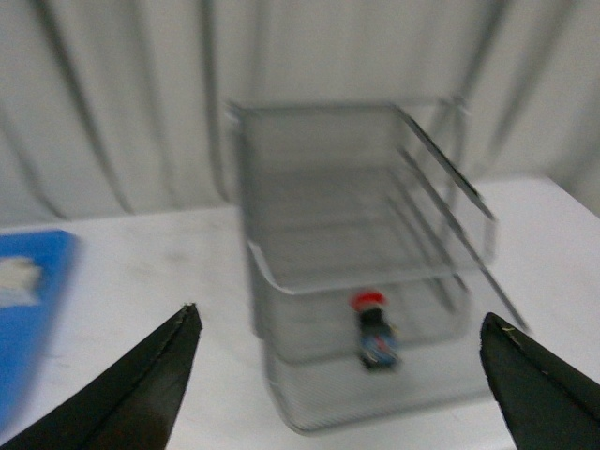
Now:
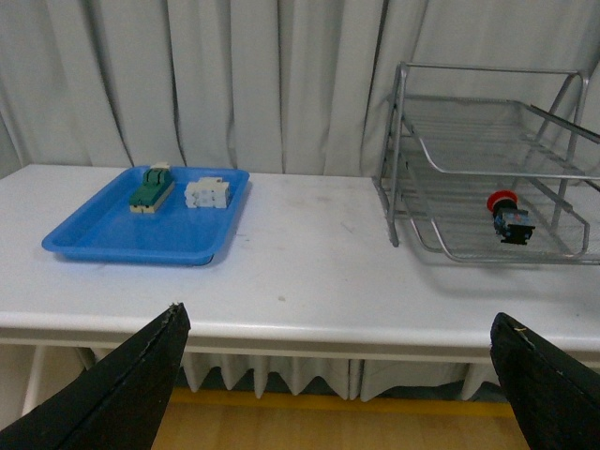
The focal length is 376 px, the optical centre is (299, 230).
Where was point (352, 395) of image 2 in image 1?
hidden
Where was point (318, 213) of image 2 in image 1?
[167, 287]
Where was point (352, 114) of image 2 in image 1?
[195, 144]
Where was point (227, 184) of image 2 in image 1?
[30, 270]
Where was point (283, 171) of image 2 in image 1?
[126, 211]
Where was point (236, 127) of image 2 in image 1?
[39, 175]
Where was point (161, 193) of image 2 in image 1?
out of view
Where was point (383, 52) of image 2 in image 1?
[218, 65]
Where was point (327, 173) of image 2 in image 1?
[184, 208]
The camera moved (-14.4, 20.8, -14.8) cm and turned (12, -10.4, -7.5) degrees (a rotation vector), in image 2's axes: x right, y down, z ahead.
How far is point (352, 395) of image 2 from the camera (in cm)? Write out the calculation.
In image 1: hidden, so can't triangulate
Depth by eye ≈ 105.5 cm
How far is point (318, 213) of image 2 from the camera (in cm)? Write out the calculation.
In image 1: (167, 287)
Lens distortion: small
Without the rotation = (167, 287) rotated by (-12, 10.4, 7.5) degrees = (224, 353)
Shift in y = 353 - 213 = 140 px
Pixels from centre = 353 - 230 = 123 px
Depth = (focal length * move down - pixels from centre * move ahead) / shift = (376 * 20.8 - 123 * (-14.8)) / 140 = (7820.8 - (-1820.4)) / 140 = 9641.2 / 140 = 68.9 cm
